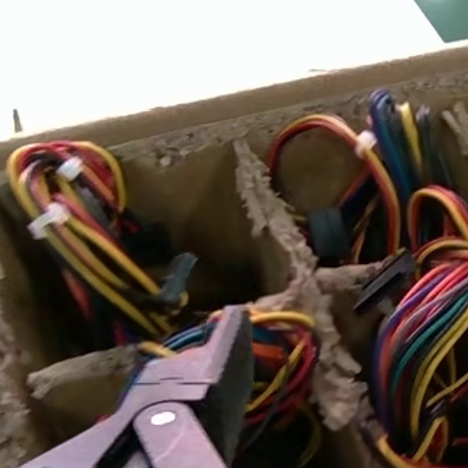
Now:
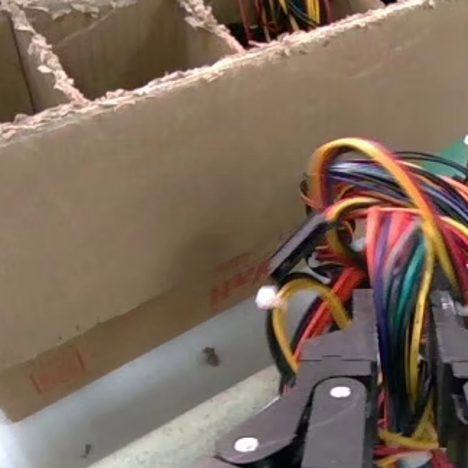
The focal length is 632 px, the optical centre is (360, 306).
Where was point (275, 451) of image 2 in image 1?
on the gripper
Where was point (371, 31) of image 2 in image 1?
out of view
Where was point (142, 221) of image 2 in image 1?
out of view
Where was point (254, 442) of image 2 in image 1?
on the gripper
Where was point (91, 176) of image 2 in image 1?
out of view
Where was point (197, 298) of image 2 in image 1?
out of view
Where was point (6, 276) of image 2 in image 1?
out of view
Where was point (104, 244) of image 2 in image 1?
out of view
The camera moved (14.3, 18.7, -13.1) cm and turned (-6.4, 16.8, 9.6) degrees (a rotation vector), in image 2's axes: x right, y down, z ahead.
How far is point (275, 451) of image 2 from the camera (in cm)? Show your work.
Same point in image 1: it moves with the camera, so can't triangulate
Depth by eye ≈ 9.9 cm
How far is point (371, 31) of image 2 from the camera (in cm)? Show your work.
Same point in image 1: out of view, so can't triangulate
Depth by eye ≈ 35.2 cm
